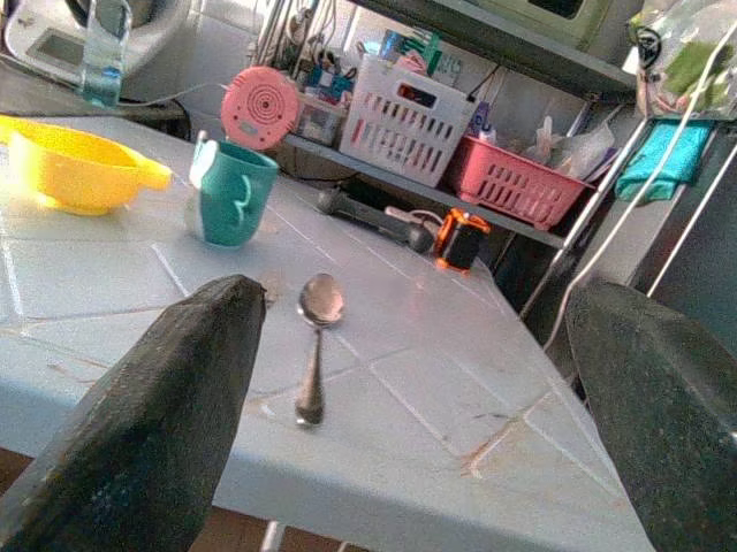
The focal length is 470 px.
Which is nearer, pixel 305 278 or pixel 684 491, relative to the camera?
pixel 684 491

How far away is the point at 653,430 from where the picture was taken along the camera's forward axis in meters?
0.072

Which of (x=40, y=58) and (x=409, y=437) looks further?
(x=40, y=58)

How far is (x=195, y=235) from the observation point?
47.5cm

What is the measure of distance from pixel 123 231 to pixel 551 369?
0.464 m

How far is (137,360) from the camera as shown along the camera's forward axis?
66mm

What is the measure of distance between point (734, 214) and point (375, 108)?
2.050 ft

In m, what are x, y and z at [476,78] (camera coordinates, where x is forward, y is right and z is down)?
(1.201, 0.280, -0.485)

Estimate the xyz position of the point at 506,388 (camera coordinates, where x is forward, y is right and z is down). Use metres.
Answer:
(0.430, 0.128, 0.113)

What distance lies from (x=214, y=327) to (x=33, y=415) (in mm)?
216

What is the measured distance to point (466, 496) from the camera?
0.901 ft

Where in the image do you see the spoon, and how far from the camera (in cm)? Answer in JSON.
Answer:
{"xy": [321, 300], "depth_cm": 41.3}

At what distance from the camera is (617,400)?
0.268 feet

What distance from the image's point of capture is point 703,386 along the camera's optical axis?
63 mm

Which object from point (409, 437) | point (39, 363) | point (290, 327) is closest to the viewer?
point (39, 363)

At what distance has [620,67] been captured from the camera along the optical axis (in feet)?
3.283

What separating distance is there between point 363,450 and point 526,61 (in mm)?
1068

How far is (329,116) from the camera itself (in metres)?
0.937
